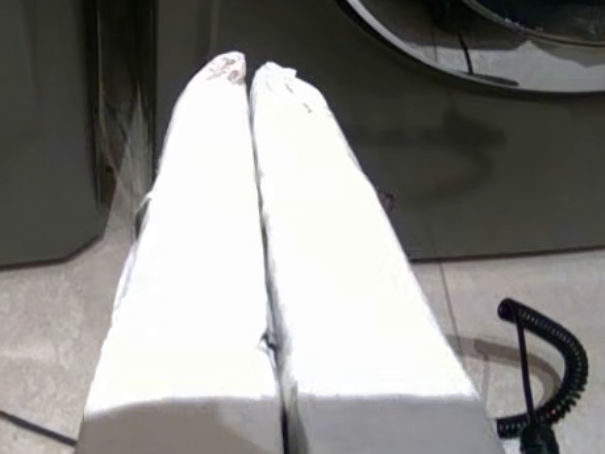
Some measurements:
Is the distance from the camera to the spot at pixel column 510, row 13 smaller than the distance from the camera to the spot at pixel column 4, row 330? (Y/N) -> Y
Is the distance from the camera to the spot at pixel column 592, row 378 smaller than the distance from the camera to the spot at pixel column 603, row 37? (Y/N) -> N
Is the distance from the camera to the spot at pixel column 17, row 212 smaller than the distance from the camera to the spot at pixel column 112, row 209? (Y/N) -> Y
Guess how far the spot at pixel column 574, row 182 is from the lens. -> 85.3 cm
